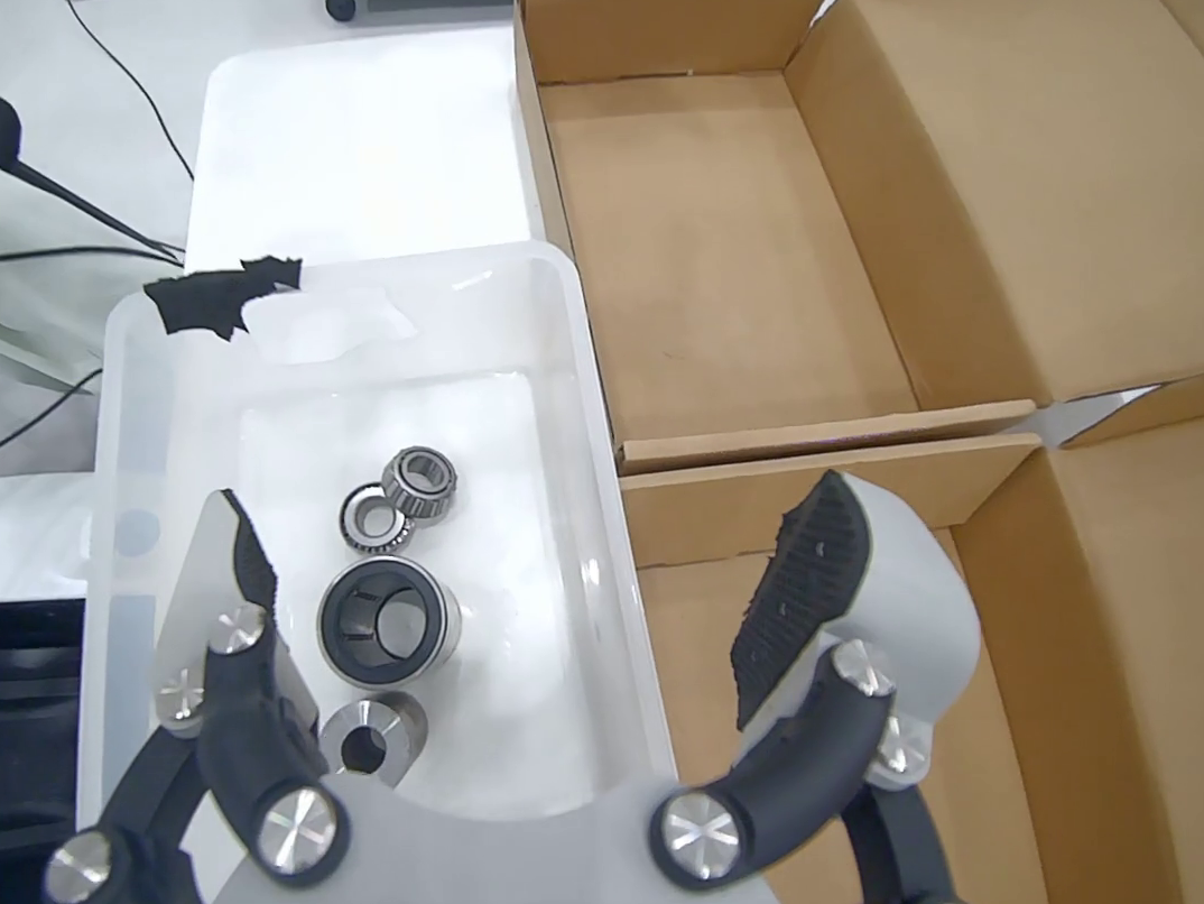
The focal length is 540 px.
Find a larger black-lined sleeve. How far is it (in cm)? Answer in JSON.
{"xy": [390, 620], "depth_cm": 22.1}
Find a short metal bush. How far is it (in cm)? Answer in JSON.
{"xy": [368, 744], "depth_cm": 21.0}
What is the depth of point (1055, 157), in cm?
26.7
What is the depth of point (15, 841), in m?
0.463
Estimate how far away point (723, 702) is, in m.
0.259
